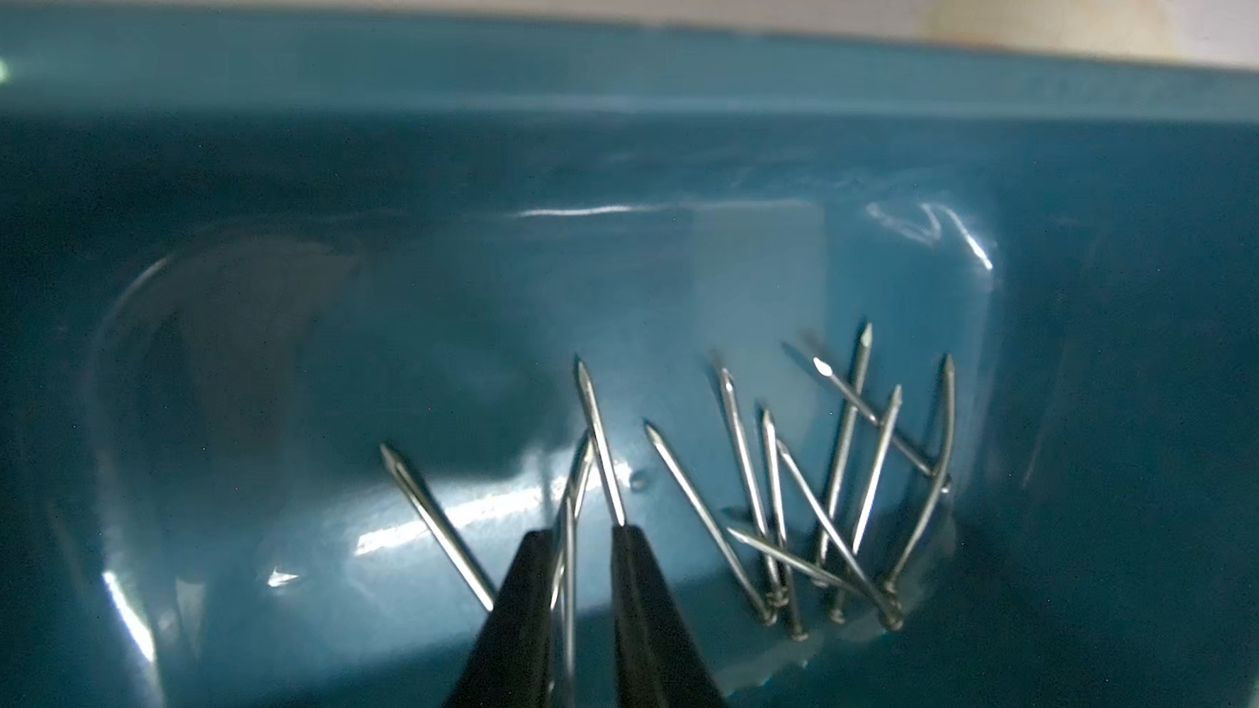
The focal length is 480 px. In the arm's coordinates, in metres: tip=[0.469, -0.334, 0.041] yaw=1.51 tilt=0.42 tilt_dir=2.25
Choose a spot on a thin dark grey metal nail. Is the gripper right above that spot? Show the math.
Thin dark grey metal nail: at (948, 366)
Going straight down, the gripper lands at: (559, 501)
Offset right in the picture ~ 0.118 m
Offset up in the picture ~ 0.019 m
Picture right, in the arm's axes = (cos(yaw), sin(yaw)) = (cos(1.51), sin(1.51)) = (0.061, 0.998)
Picture up, in the arm's axes = (-sin(yaw), cos(yaw)) = (-0.998, 0.061)
Move = offset right * picture right + offset up * picture up = 0.118 * (0.061, 0.998) + 0.019 * (-0.998, 0.061) = (-0.012, 0.119) m
Goal = tip + move = (0.469, -0.334) + (-0.012, 0.119) = (0.457, -0.215) m
Distance to move = sqrt((-0.012)**2 + 0.119**2) = 0.120 m
Lined up (within 0.02 m)? 0.120 >= 0.02, so no
